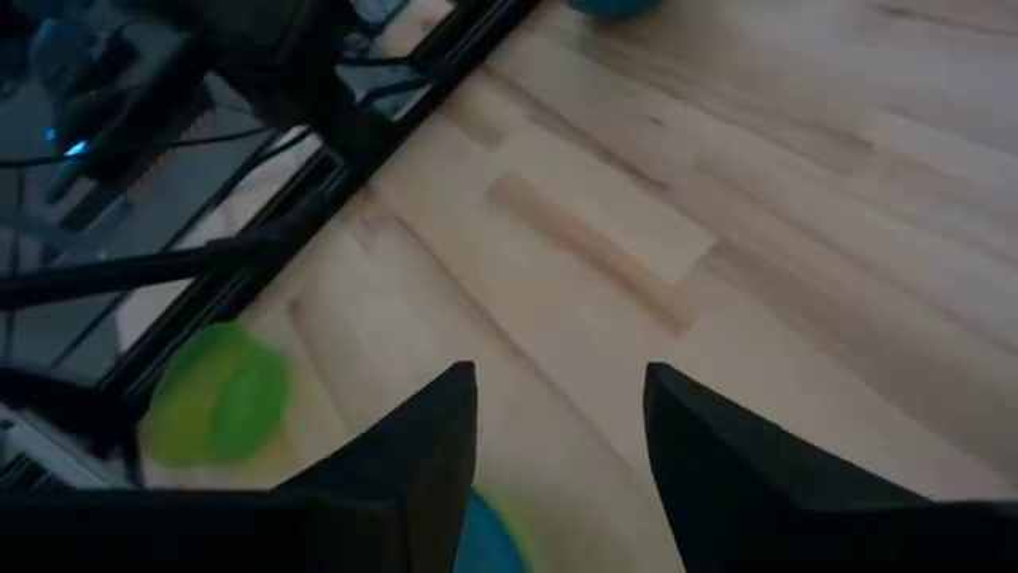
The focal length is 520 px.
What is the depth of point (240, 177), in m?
0.600
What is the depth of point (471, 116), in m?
0.467
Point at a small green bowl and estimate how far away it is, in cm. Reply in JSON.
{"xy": [215, 390], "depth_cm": 46.0}
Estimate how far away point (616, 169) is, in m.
0.370
